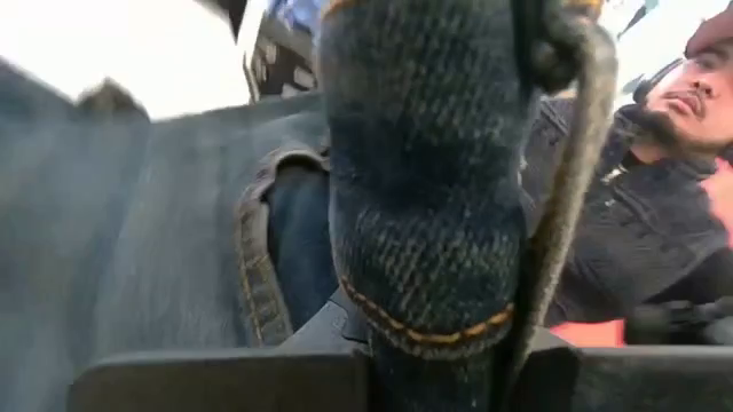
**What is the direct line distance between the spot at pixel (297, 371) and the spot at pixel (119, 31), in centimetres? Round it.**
I get 48 centimetres.

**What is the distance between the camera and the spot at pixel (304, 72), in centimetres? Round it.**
About 71 centimetres from the camera.

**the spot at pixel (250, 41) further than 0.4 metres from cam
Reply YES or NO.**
YES.

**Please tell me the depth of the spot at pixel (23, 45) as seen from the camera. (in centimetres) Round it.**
I'd estimate 29 centimetres.

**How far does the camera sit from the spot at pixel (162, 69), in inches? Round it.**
The spot at pixel (162, 69) sits about 16 inches away.

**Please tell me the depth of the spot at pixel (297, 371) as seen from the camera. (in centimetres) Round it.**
Around 4 centimetres.

